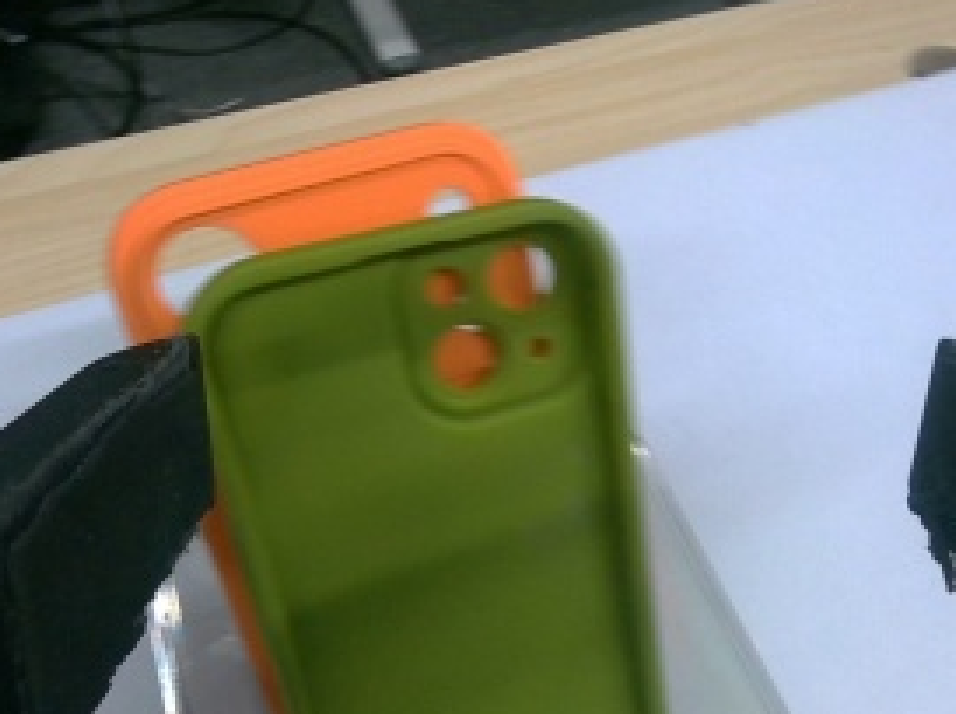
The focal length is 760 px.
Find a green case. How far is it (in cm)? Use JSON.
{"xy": [428, 477], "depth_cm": 14.7}
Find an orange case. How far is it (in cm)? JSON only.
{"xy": [362, 187], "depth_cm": 13.8}
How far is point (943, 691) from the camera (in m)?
0.208
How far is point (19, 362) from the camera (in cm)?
24.6
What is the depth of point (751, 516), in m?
0.232
